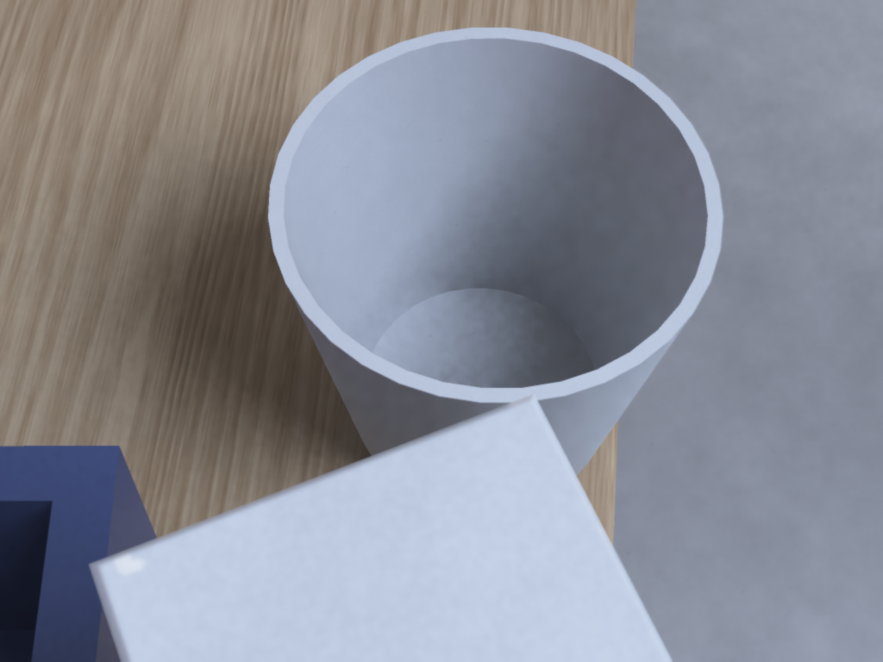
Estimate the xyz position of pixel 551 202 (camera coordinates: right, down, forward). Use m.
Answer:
(0.026, -0.030, 0.345)

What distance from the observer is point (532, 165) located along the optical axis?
338 mm

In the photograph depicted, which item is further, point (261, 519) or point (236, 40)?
point (236, 40)

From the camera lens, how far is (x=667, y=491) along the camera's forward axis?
47.26 inches

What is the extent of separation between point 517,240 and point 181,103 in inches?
4.31

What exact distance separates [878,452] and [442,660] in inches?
45.35

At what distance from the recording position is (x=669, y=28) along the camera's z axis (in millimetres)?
1444

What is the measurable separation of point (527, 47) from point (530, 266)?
6.7 centimetres

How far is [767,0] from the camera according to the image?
1.464 meters

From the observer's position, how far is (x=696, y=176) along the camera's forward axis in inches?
11.69

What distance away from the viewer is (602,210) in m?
0.335

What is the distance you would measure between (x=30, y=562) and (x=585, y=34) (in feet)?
0.718

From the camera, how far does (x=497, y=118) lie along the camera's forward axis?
32.9cm

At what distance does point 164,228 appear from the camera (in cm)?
38.6

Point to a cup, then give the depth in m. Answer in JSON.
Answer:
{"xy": [493, 233], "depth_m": 0.358}

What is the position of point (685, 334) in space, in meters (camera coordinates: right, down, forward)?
(0.209, 0.003, 1.273)

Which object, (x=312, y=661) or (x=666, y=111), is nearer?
(x=312, y=661)
